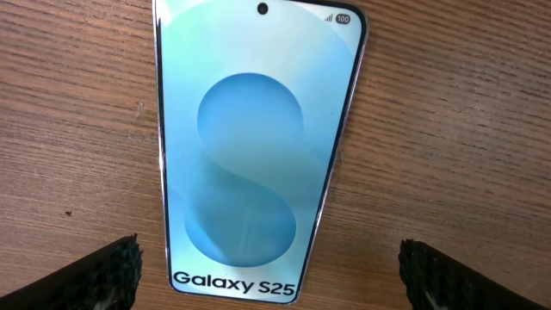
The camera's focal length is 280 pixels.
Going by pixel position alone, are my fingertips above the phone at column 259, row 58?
No.
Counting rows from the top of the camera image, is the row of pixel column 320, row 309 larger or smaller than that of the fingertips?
Larger.
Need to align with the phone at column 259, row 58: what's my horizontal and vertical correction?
Left by 0.005 metres; up by 0.060 metres.
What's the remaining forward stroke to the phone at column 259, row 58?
0.031 metres.
